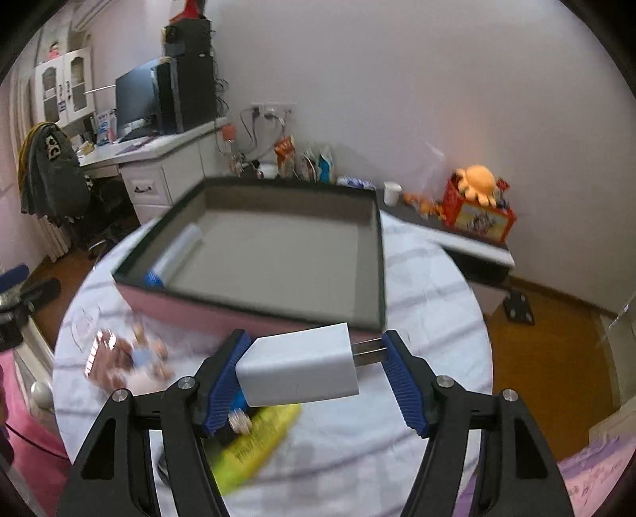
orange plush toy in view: yes
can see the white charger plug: yes
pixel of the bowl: no bowl in this image
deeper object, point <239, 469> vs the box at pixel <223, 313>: the box at pixel <223, 313>
